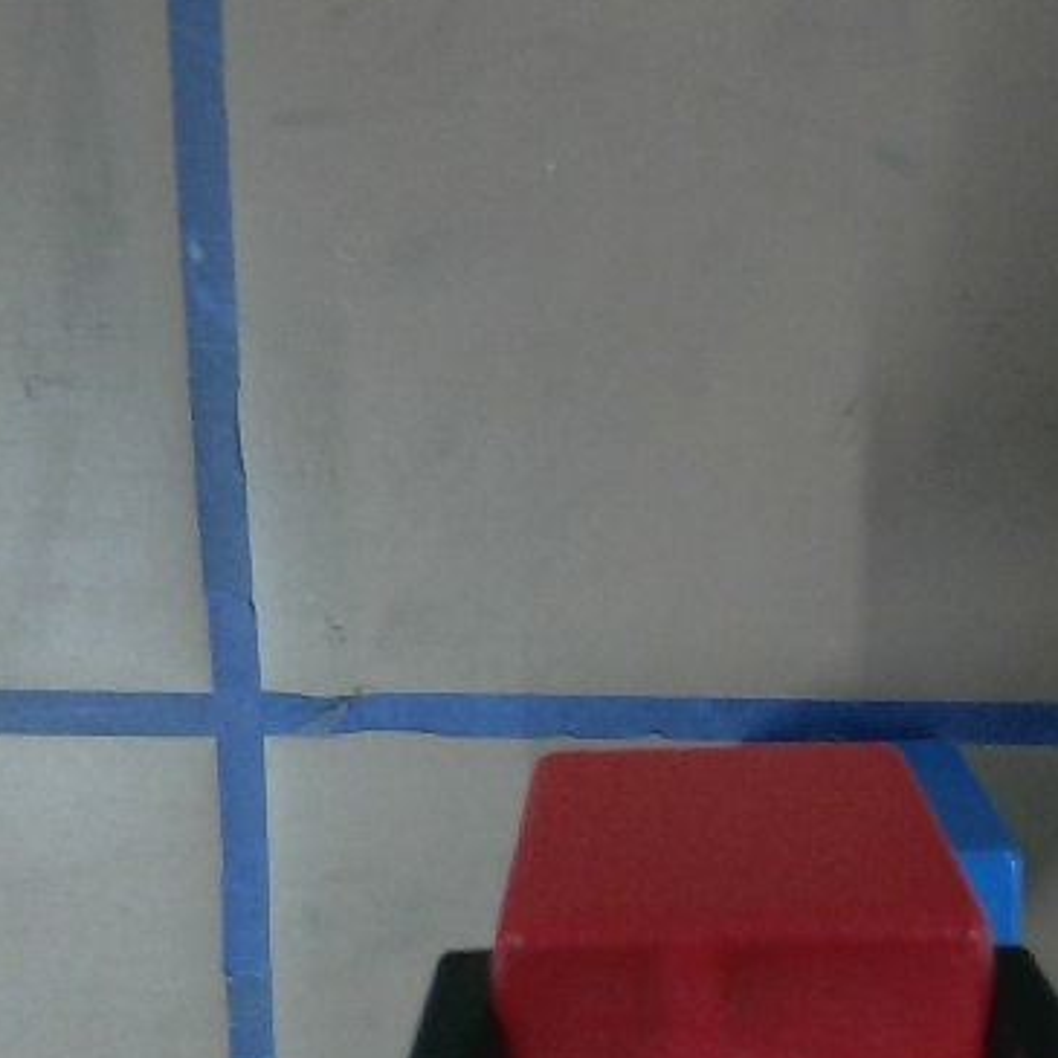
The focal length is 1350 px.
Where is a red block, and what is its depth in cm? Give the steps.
Pixel: (746, 978)
Endpoints: (494, 988), (989, 988)
Size in the image = 989 - 494 = 495 px
True size ≈ 4.8 cm
Depth = focal length × true size / size in the image = 1350 × 4.8 / 495 = 13.1 cm
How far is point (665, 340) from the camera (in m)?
0.26
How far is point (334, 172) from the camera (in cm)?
25.5
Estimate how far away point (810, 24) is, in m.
0.25
